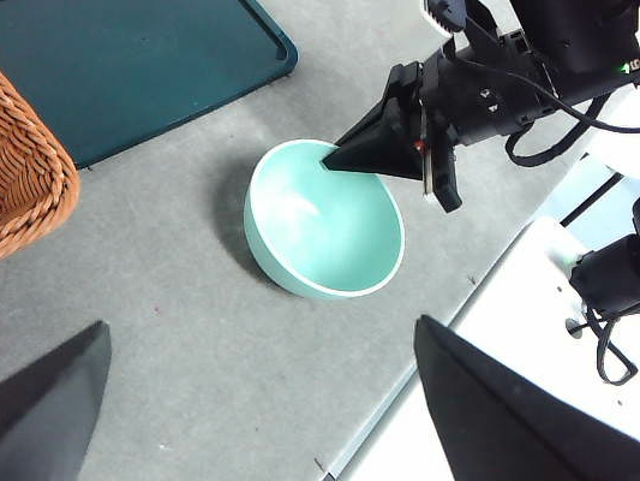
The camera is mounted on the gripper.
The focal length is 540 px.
the dark tray at (124, 46) side-to-side offset relative to the gripper:
left: 115 millimetres
Own-frame vertical end effector shift toward the dark tray at (124, 46):
up
forward reach from the jaw tips to the dark tray at (124, 46):
353 millimetres
